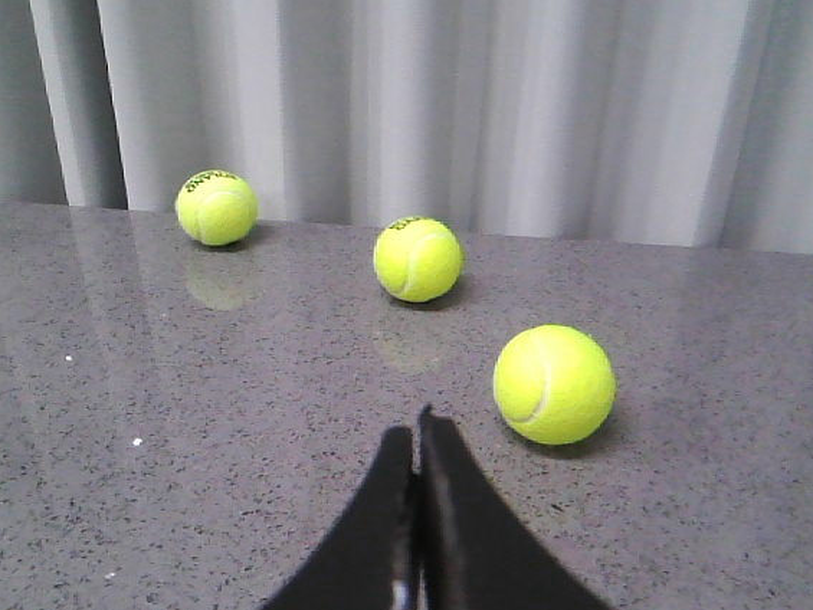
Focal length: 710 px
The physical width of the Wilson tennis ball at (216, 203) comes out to 6.8 centimetres.
